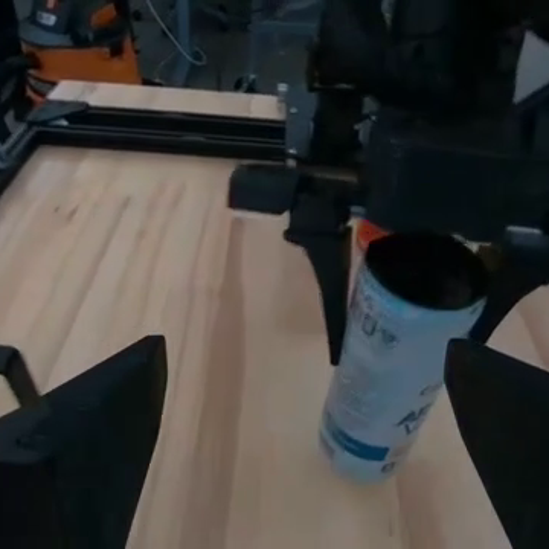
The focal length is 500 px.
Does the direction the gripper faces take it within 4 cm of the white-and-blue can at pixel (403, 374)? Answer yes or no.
No

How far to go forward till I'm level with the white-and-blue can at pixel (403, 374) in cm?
Something like 10.6 cm.

